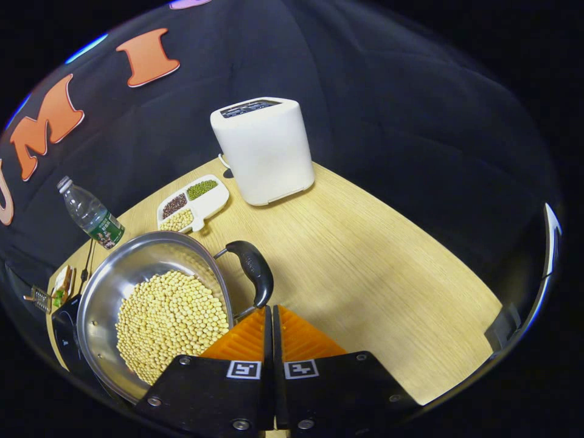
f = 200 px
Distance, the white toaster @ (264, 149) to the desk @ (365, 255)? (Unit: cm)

17.6 cm

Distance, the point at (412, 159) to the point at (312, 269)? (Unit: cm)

52.1 cm

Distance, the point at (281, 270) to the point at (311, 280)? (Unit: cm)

3.6 cm

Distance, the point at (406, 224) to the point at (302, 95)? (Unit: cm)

56.2 cm

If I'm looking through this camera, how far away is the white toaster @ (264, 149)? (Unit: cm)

21.2 cm

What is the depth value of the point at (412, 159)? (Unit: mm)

482 mm

